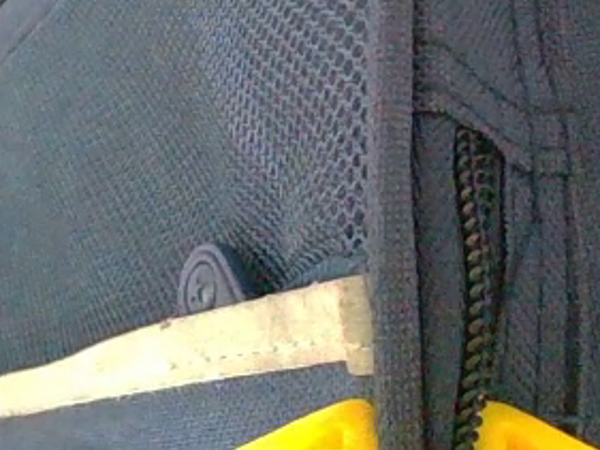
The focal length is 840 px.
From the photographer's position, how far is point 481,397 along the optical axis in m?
0.088

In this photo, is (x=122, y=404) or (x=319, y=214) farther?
(x=122, y=404)

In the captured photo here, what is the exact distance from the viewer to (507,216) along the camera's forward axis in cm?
9.4

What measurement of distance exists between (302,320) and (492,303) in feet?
0.076

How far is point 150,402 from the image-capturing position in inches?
5.38

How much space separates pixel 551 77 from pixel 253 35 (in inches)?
1.63

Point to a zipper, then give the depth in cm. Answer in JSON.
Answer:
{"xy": [475, 250], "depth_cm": 9.0}

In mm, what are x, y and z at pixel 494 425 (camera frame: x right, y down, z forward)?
(20, 20, 85)

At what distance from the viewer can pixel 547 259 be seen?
9.8cm

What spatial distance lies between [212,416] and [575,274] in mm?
54

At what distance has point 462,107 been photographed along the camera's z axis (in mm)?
90

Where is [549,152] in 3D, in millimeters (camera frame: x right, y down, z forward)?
(30, -9, 98)

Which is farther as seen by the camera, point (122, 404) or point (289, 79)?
point (122, 404)

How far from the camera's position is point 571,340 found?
0.099 meters

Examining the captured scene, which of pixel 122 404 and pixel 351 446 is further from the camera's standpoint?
pixel 122 404

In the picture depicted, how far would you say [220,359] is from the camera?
0.390 feet

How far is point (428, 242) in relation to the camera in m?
0.088

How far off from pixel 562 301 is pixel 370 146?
31 mm

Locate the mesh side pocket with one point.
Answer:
[242, 58]
